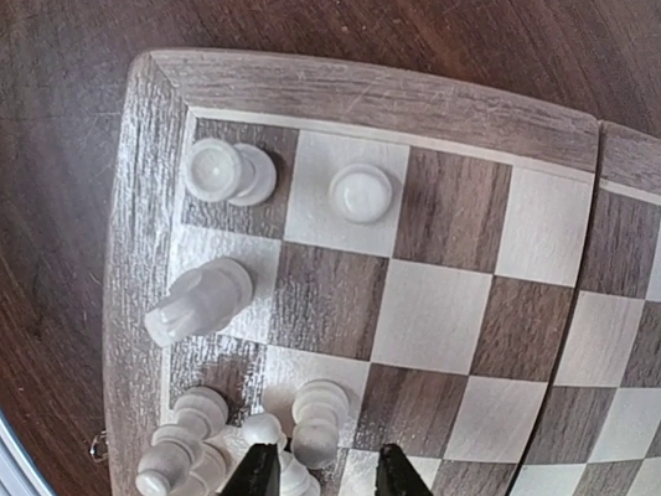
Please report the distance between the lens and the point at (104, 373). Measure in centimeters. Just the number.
12.4
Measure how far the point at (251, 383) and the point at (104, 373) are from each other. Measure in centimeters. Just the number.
5.2
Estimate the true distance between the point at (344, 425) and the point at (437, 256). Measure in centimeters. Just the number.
5.8
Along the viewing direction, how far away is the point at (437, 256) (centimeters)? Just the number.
11.2
